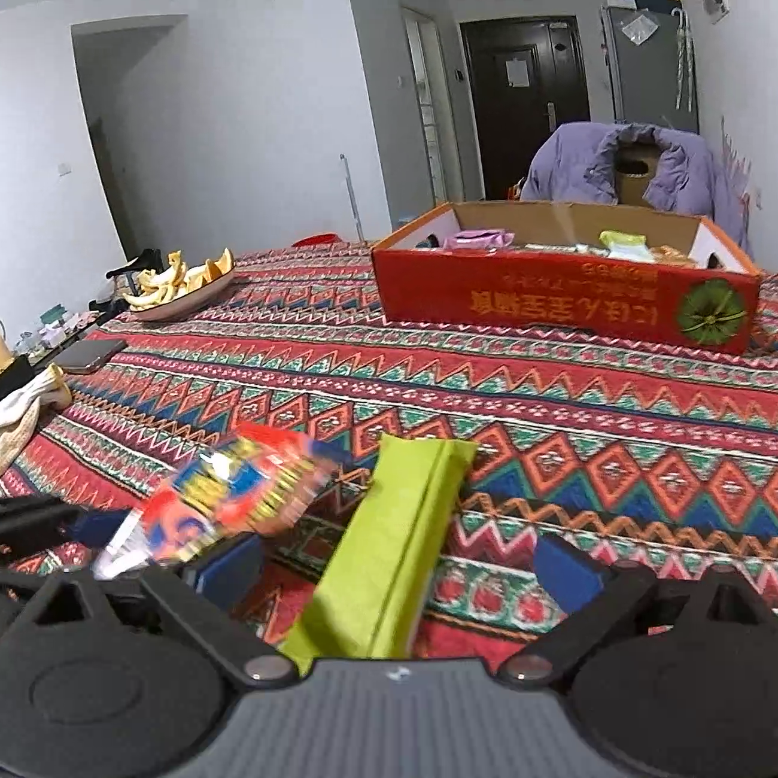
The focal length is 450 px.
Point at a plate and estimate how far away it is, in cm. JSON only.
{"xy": [183, 299], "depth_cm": 52.1}
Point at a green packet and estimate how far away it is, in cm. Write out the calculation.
Pixel: (393, 538)
Opposite edges: (342, 535), (432, 579)
Size in pixels = sqrt((432 - 342)^2 + (579 - 535)^2) = 100 px
True size: about 4.2 cm
Distance from the camera = focal length * true size / size in pixels = 450 * 4.2 / 100 = 18.9 cm
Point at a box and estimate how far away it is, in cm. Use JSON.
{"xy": [567, 293], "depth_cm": 31.6}
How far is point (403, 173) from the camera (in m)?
2.684
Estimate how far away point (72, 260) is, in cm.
194.8
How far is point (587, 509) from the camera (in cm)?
20.2
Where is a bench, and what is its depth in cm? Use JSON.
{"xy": [609, 419], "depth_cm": 24.9}
